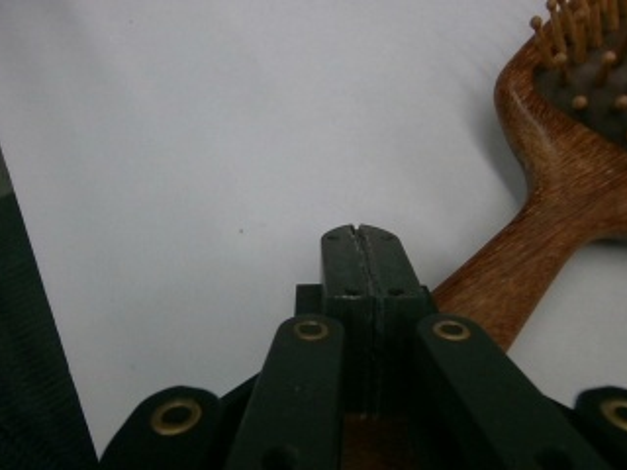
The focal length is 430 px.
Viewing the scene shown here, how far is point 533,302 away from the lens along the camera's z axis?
0.294 feet

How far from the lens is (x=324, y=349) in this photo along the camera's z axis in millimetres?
67

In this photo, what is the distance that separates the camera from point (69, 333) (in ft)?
0.392

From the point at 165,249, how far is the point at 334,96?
76mm

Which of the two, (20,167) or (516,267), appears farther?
(20,167)

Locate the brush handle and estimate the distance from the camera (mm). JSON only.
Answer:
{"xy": [502, 284], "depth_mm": 89}

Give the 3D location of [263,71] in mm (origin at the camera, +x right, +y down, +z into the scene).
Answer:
(-18, -59, 154)

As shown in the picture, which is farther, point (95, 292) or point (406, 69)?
point (406, 69)

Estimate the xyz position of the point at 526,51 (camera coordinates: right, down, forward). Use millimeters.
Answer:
(58, -50, 114)

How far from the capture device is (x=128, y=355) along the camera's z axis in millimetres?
116

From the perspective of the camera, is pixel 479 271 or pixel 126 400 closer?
pixel 479 271

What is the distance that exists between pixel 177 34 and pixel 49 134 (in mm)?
59

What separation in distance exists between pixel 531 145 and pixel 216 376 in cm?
10.0

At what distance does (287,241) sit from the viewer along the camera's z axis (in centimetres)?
12.8

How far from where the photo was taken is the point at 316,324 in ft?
0.241

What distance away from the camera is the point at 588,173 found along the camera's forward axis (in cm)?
9.7

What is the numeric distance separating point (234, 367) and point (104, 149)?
0.086 meters

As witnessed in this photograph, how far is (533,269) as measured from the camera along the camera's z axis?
0.296ft
